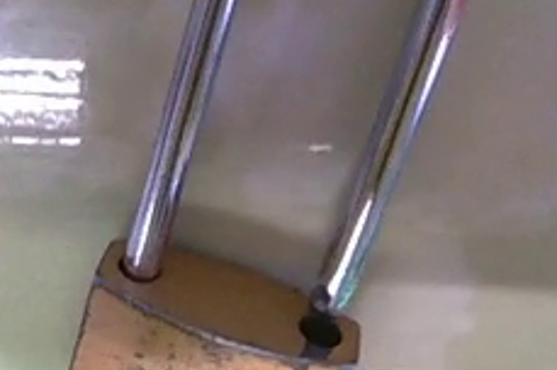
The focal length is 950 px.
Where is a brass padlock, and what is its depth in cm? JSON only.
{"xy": [210, 368], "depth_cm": 10.1}
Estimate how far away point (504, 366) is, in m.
0.110
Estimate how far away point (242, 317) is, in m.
0.103
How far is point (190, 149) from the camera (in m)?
0.104
